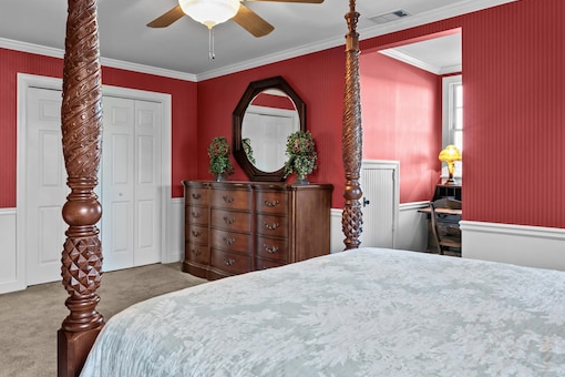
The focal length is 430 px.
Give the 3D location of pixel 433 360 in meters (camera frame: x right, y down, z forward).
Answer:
(0.35, 0.40, 1.00)

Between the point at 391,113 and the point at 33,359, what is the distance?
3.80 metres

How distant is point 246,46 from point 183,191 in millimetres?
2232

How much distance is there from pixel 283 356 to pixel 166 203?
15.6 ft

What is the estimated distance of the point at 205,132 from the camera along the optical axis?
223 inches

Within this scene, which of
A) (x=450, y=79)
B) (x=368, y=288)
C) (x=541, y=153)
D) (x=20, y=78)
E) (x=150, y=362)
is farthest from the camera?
(x=450, y=79)

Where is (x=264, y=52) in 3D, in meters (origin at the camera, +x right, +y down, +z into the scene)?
(-0.20, -1.46, 4.61)

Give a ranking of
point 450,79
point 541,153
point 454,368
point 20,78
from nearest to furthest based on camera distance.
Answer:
1. point 454,368
2. point 541,153
3. point 20,78
4. point 450,79

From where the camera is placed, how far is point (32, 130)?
4.43 metres

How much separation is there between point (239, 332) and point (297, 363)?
241mm

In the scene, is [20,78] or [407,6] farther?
[20,78]

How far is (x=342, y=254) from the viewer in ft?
7.69

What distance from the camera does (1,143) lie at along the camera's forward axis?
4182 mm

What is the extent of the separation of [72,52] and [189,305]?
3.13ft

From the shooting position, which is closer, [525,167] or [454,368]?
[454,368]

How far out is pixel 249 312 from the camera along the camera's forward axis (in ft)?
4.42

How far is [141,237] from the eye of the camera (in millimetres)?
5345

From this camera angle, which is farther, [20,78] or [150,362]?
[20,78]

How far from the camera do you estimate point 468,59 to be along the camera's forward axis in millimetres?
3285

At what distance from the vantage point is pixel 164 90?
5475 millimetres

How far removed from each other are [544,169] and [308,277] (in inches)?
81.0

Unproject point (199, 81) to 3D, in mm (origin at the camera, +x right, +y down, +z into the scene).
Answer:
(-1117, -1445, 5765)

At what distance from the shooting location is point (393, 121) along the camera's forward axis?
15.1 ft
